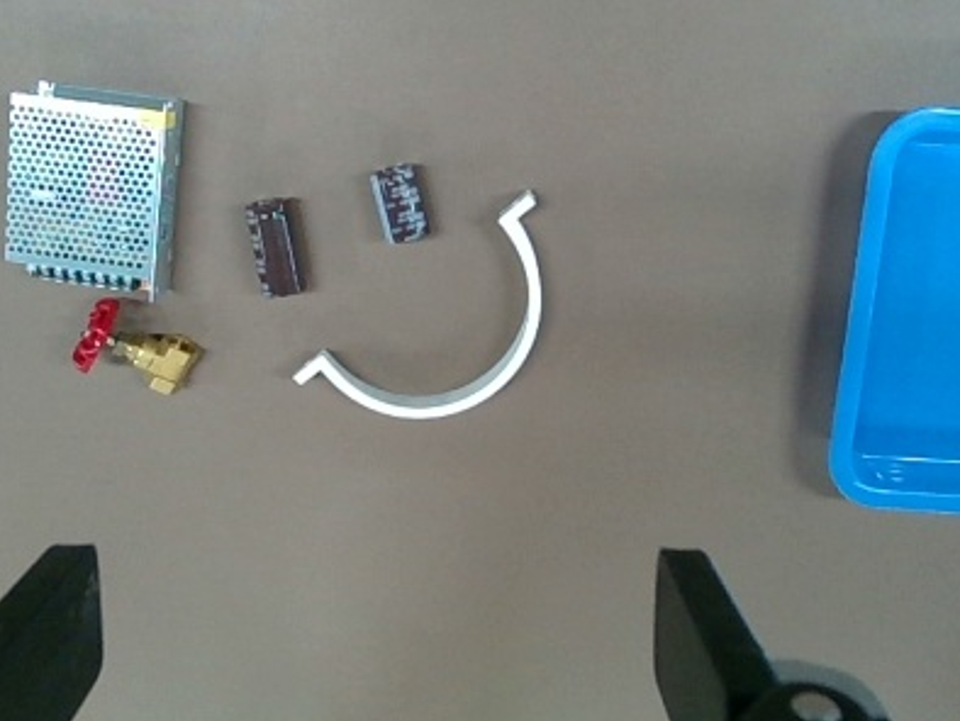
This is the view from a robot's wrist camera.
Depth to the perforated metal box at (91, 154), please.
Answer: It's about 0.592 m away.
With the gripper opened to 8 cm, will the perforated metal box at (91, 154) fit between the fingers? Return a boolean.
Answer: False
